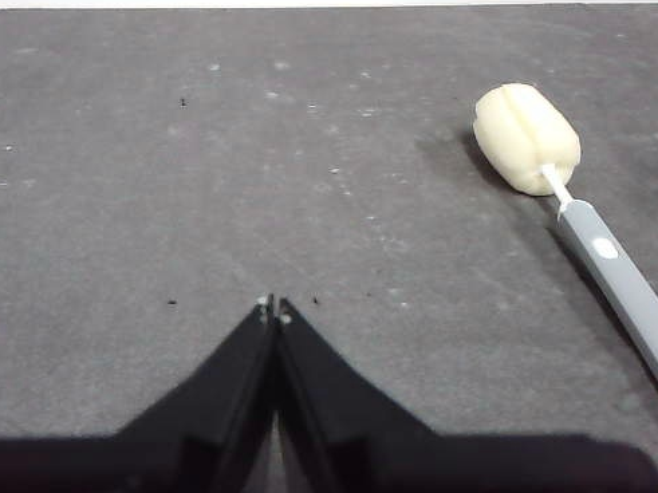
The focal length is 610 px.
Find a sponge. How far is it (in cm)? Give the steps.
Pixel: (521, 131)
Edges: (486, 93), (565, 183)
Size in the image = sqrt((565 - 486)^2 + (183 - 93)^2) = 120 px
Physical size: about 8.0 cm
Depth = focal length * physical size / size in the image = 610 * 8.0 / 120 = 40.7 cm
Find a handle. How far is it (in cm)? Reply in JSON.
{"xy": [655, 332], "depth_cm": 27.4}
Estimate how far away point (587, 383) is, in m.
0.266
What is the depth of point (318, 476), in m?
0.080
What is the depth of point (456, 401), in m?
0.257
